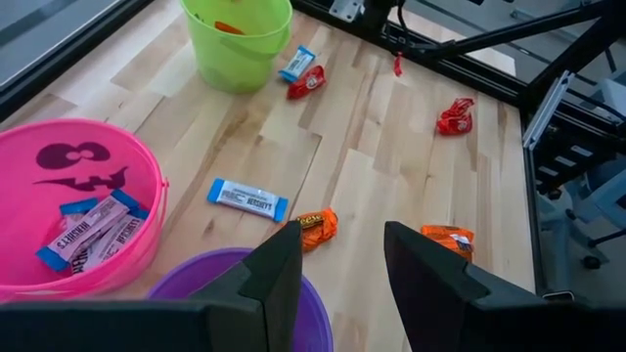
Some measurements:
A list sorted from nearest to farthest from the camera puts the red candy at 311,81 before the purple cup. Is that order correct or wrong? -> Wrong.
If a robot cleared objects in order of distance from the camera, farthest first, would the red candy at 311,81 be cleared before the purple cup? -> Yes.
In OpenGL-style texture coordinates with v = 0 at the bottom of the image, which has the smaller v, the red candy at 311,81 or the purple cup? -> The purple cup.
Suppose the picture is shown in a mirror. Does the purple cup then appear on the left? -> No.
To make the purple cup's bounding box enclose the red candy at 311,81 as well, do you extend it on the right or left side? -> Right.
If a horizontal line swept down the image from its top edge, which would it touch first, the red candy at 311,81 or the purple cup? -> The red candy.
